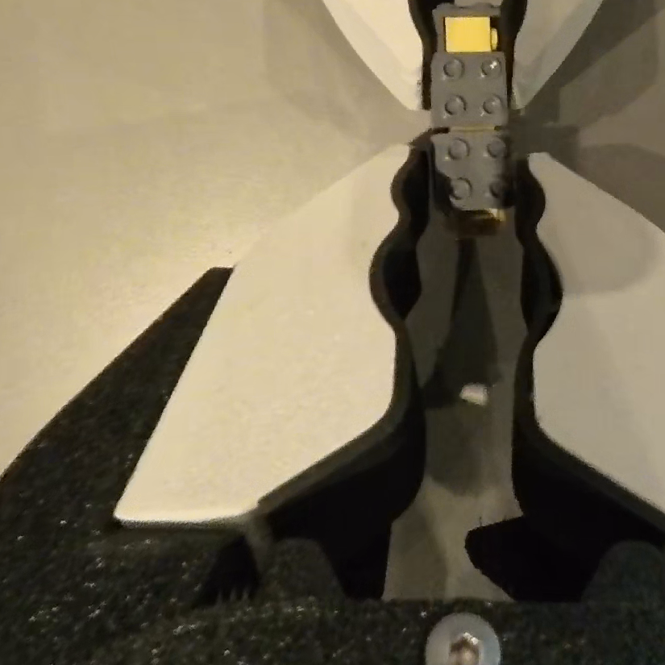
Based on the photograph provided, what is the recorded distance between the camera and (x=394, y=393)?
78 millimetres

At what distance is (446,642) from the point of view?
0.184ft

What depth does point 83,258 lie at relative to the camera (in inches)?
6.66

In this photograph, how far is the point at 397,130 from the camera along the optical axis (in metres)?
0.15

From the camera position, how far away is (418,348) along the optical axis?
0.530ft

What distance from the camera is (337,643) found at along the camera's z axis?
0.186 feet

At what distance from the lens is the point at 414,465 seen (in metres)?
0.08
